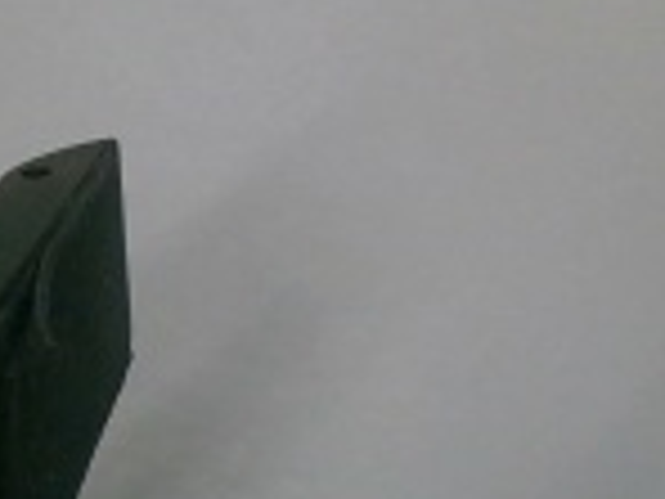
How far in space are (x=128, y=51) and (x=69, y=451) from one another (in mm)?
106

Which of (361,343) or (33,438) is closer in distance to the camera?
(33,438)

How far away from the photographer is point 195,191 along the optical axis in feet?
0.553

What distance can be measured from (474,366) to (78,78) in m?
0.086

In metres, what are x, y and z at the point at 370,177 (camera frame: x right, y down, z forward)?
(0.007, -0.014, 0.181)

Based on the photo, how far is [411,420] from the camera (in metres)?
0.163

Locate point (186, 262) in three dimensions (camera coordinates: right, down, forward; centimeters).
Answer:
(-2.4, 0.2, 16.2)

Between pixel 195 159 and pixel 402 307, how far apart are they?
4.5 cm

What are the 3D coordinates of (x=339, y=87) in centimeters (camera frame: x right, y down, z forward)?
(0.1, -3.1, 18.8)

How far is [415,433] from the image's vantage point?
162 mm

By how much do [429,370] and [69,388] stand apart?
9.2cm

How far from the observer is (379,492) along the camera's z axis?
0.156 meters

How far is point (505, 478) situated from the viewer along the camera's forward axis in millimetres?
164

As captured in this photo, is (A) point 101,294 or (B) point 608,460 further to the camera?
(B) point 608,460

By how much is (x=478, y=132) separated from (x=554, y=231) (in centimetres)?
2.5

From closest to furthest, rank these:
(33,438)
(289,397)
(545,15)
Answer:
(33,438), (289,397), (545,15)

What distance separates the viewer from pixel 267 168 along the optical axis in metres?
0.175

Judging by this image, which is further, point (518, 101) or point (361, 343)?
point (518, 101)

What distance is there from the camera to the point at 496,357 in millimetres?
173

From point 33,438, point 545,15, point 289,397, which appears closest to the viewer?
point 33,438

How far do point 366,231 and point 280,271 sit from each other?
1.9cm

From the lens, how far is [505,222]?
18.6 cm

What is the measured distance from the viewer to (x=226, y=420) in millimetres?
153
